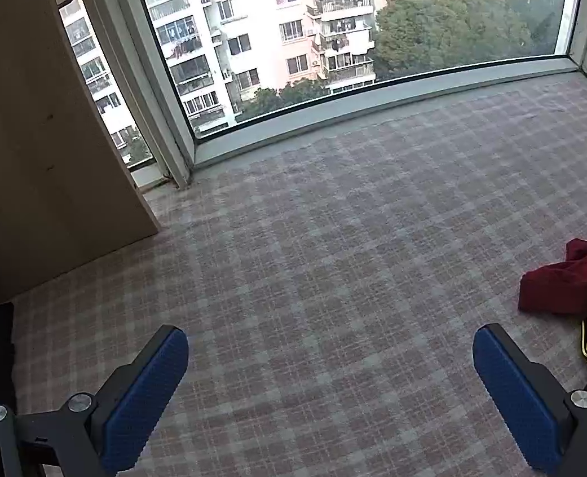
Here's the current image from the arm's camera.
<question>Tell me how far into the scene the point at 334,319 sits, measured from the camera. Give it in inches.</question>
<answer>12.8 inches</answer>
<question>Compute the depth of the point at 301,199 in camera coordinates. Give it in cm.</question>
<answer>42.7 centimetres</answer>
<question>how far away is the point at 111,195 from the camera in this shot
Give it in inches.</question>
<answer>15.1 inches</answer>
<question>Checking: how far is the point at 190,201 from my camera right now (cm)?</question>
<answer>46.6 centimetres</answer>
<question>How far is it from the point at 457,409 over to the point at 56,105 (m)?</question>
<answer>0.489 metres</answer>
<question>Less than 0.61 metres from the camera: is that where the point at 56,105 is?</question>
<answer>Yes</answer>
